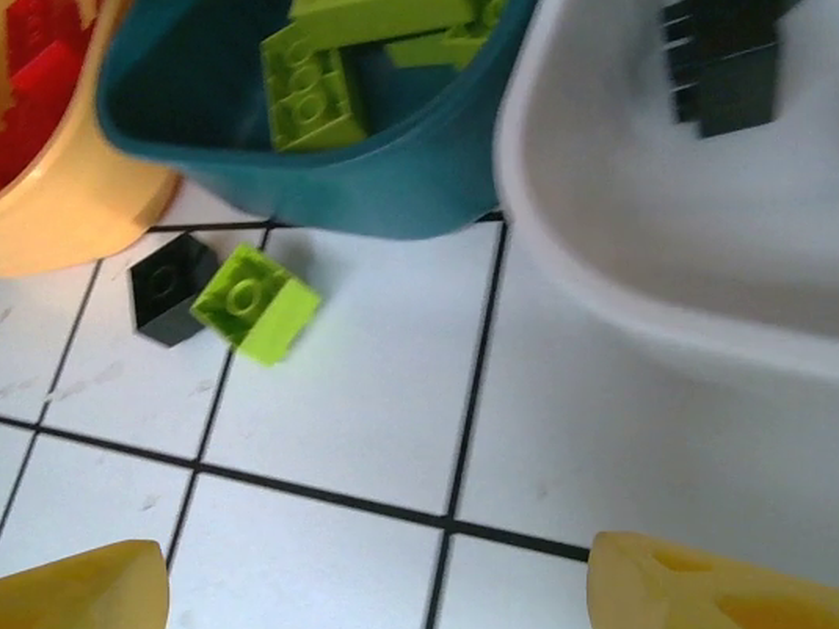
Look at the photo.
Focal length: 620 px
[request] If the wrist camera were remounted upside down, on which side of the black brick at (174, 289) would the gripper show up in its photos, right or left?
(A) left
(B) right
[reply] A
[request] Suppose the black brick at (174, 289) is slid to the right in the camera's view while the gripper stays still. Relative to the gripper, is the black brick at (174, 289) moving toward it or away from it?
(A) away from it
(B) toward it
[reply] B
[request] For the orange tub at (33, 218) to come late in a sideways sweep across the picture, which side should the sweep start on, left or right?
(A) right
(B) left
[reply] A
